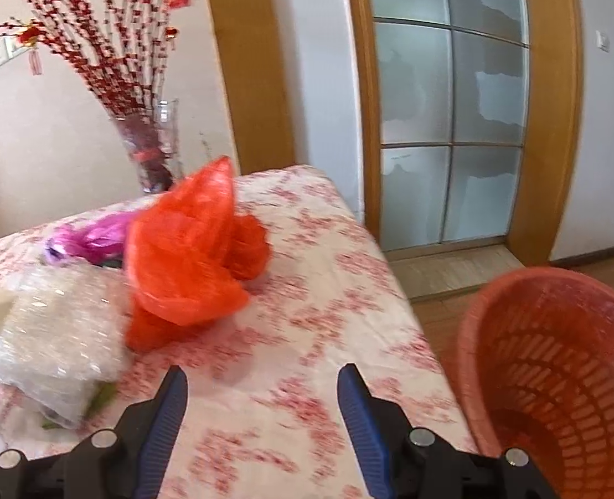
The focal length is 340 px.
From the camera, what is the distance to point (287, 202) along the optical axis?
1.446 feet

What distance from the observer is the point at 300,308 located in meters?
0.269

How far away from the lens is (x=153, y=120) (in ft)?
1.794

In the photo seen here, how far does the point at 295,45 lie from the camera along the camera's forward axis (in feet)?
2.596

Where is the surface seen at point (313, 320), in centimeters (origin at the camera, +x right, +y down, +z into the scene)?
(0.5, 5.4, 25.8)

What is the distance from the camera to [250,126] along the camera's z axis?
873mm

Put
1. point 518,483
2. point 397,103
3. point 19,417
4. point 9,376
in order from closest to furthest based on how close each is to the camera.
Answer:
point 518,483, point 9,376, point 19,417, point 397,103

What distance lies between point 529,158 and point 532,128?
5.77 inches

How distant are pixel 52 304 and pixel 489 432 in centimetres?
29.8

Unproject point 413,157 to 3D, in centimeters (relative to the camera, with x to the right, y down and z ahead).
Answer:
(45.1, -39.1, 135.3)

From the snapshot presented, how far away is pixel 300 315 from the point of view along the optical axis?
262 millimetres

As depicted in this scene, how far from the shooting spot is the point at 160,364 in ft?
0.729

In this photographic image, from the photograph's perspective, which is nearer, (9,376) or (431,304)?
(9,376)

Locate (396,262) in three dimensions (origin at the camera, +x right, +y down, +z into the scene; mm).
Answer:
(430, 54, 1602)

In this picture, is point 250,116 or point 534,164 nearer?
point 250,116

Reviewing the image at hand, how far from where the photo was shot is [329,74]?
2.790 ft

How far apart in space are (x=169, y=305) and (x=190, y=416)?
73 millimetres

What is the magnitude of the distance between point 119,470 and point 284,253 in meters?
0.288

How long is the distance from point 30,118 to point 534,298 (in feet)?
3.939

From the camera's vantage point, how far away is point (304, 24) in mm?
764

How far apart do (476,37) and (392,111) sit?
550 mm

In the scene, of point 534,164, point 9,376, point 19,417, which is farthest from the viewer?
point 534,164

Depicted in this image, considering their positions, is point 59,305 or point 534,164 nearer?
point 59,305
